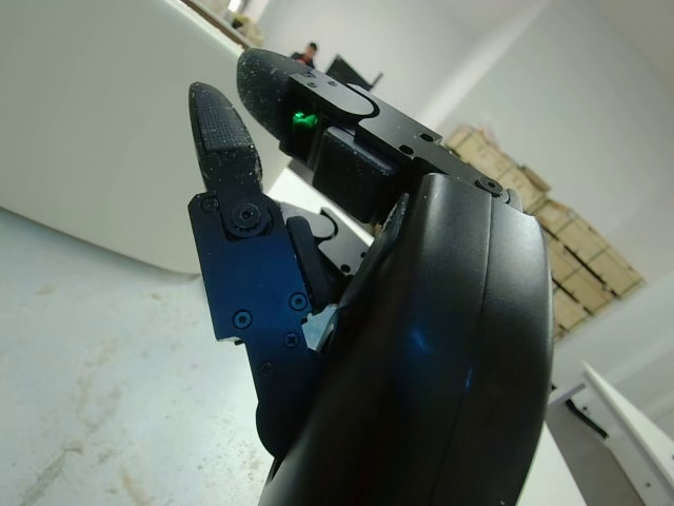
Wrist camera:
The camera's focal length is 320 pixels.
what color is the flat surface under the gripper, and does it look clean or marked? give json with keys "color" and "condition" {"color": "white", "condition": "marked"}
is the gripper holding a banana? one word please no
camera-to-point (515,84) minus camera-to-spot @ (96,127)? About 8.6 feet.
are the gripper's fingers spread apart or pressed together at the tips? the fingertips are spread apart.
